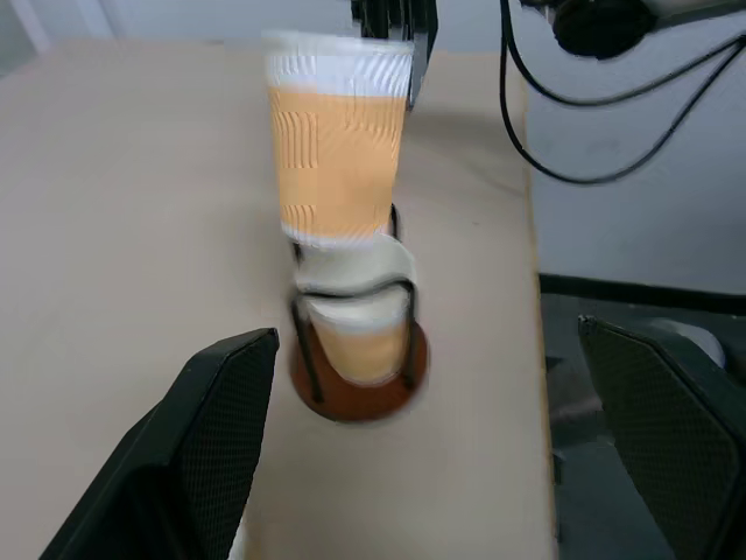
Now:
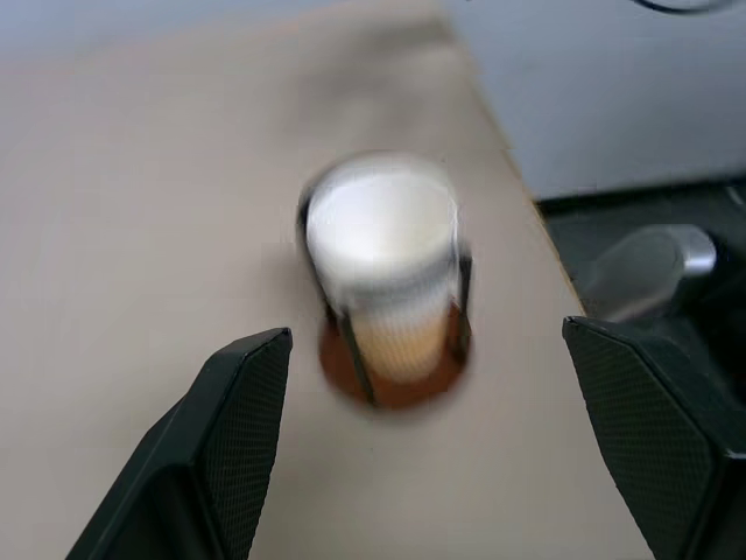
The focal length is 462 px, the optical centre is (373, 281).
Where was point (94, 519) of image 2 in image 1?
on the gripper
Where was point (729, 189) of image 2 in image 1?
out of view
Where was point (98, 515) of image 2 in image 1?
on the gripper
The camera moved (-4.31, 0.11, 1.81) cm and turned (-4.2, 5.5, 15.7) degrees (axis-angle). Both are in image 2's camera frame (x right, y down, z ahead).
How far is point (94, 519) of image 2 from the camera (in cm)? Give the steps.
In image 1: it moves with the camera, so can't triangulate
Depth by eye: about 5.5 cm
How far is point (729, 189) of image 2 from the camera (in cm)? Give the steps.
In image 1: out of view, so can't triangulate
Depth by eye: about 111.5 cm
